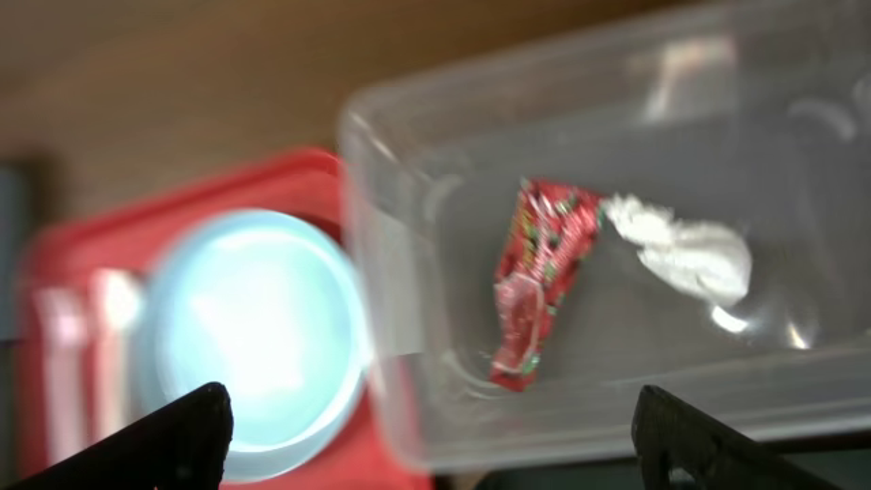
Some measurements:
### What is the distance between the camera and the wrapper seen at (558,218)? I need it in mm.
The camera is 268 mm from the wrapper seen at (558,218).

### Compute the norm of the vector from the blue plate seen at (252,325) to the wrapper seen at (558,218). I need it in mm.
My estimate is 217 mm.

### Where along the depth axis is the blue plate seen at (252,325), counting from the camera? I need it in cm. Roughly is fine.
About 31 cm.

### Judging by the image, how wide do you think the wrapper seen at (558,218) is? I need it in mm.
Just about 43 mm.

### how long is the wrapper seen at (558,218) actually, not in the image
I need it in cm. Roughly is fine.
I make the wrapper seen at (558,218) about 13 cm.

